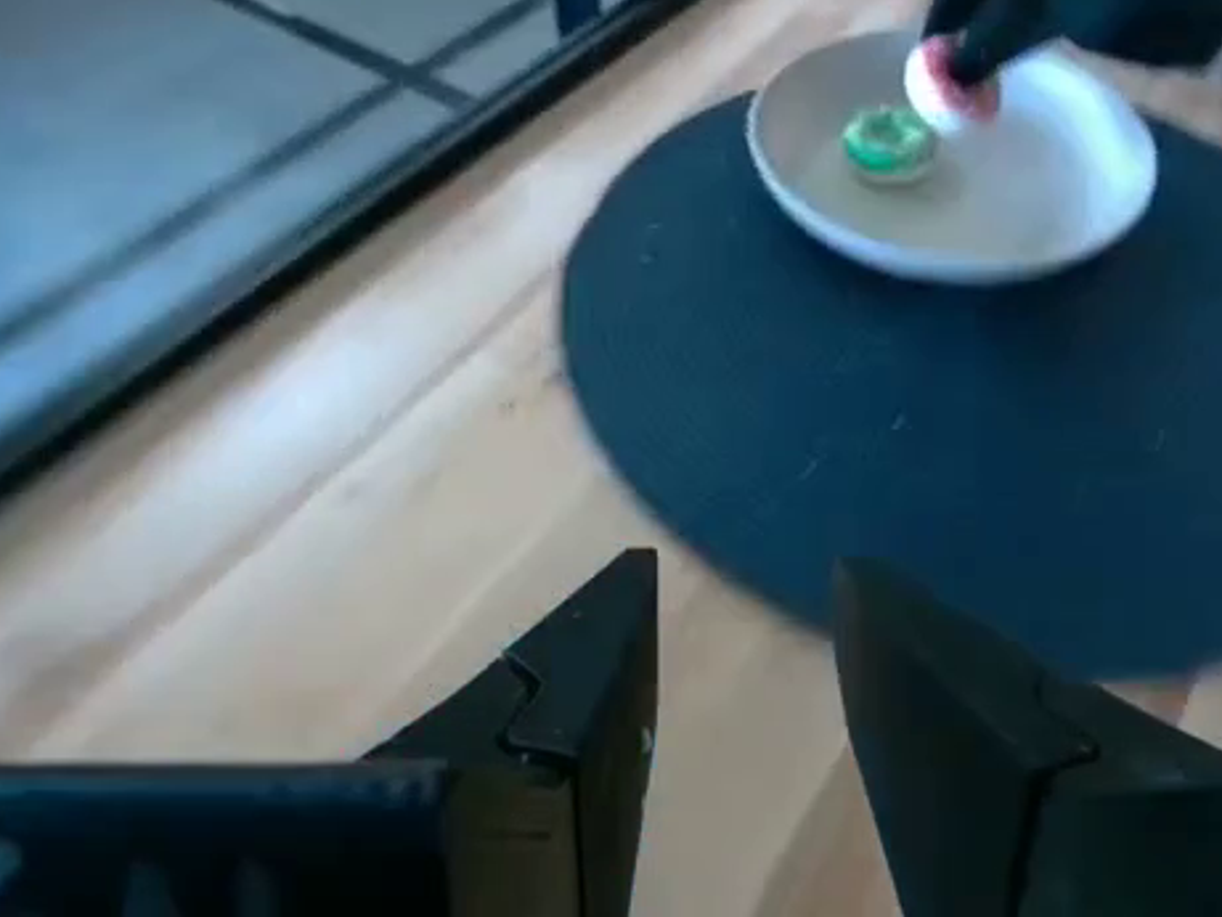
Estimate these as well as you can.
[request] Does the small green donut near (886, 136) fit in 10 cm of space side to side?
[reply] Yes
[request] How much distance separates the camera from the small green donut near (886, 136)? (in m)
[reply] Roughly 0.441 m
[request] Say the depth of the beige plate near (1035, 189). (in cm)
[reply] Roughly 43.9 cm
